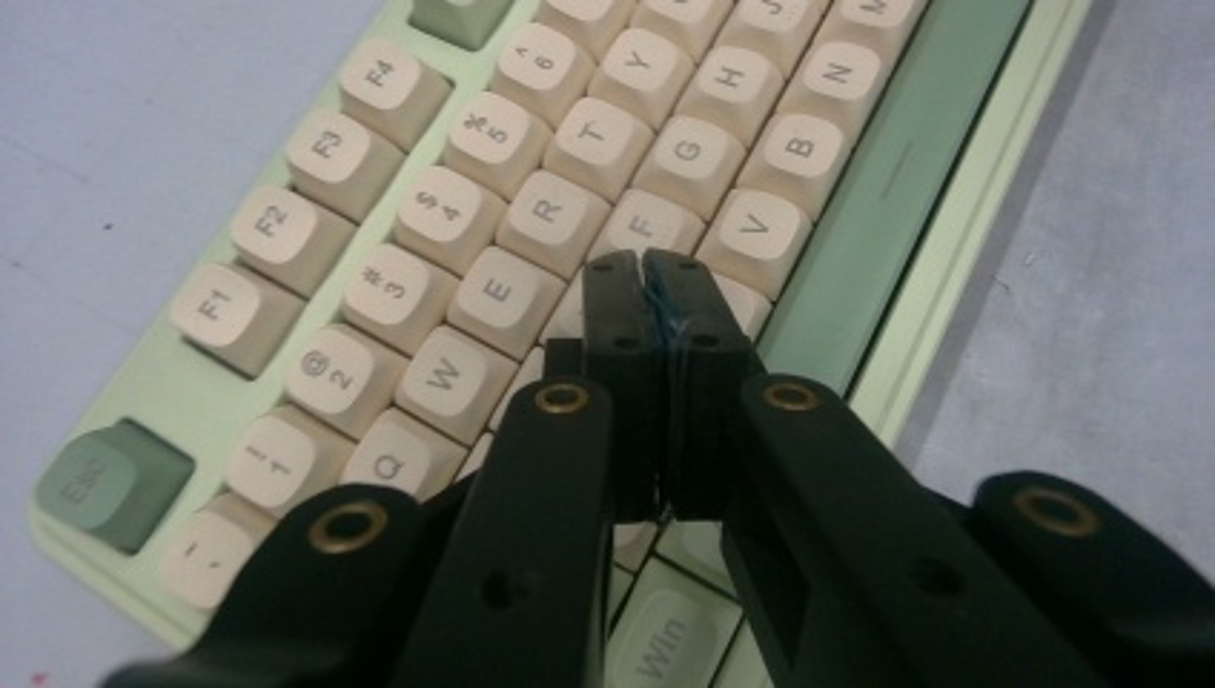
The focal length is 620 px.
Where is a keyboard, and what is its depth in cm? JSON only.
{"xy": [783, 136], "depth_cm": 12.1}
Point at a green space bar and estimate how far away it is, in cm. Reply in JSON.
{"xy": [841, 285], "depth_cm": 11.2}
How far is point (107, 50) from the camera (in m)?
0.197
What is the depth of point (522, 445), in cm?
6.8
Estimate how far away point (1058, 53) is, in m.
0.129
